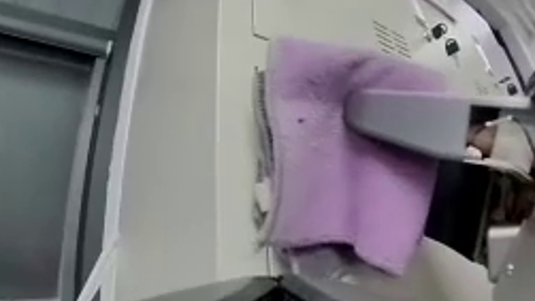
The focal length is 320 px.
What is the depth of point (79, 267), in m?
0.656
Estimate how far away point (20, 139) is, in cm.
74.6
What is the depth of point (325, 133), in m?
0.194
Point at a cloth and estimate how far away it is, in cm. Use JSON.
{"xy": [344, 188], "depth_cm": 18.6}
